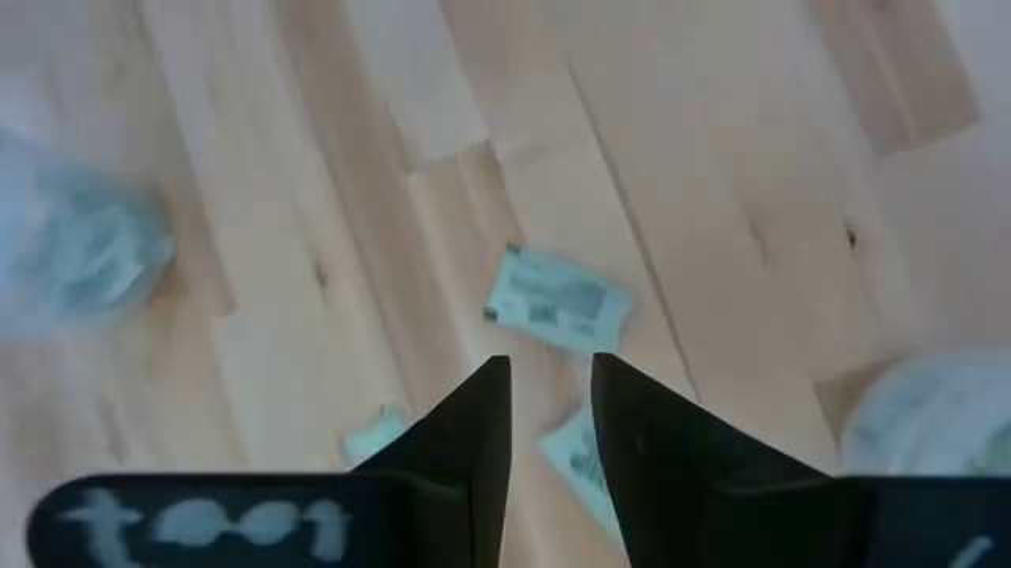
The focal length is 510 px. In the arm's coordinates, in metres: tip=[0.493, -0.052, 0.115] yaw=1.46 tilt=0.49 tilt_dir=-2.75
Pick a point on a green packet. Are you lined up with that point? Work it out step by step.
Green packet: pixel (553, 300)
Spot straight below the gripper: (599, 352)
Error right in the image ≈ -0.019 m
Error up in the image ≈ 0.022 m
Image right, in the arm's axes = (cos(yaw), sin(yaw)) = (cos(1.46), sin(1.46)) = (0.111, 0.994)
Image up, in the arm's axes = (-sin(yaw), cos(yaw)) = (-0.994, 0.111)
Move = error right × image right + error up × image up = -0.019 × (0.111, 0.994) + 0.022 × (-0.994, 0.111) = (-0.024, -0.016) m
New position = tip + move = (0.493, -0.052) + (-0.024, -0.016) = (0.469, -0.068) m
Distance to move = √((-0.024)² + (-0.016)²) = 0.029 m
Lined up (within 0.02 m)? 0.029 ≥ 0.02, so no
